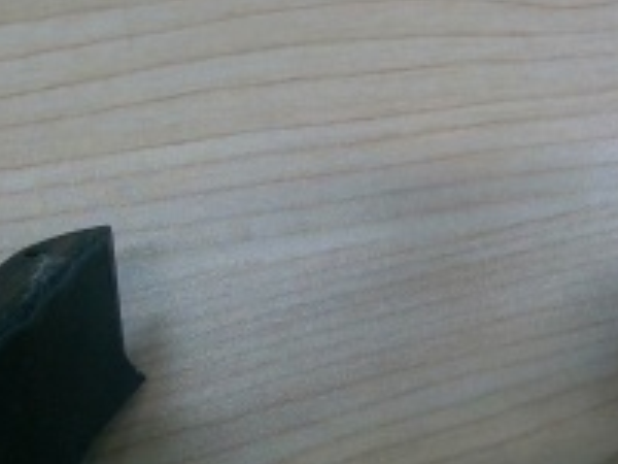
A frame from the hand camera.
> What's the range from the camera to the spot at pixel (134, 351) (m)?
0.104 m
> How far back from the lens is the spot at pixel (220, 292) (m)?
0.107 m
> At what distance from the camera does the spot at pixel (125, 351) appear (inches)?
4.1 in
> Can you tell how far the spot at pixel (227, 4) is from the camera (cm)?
13.5 cm
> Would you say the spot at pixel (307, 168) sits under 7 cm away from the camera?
no
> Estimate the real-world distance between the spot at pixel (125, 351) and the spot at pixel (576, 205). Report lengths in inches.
3.0 in
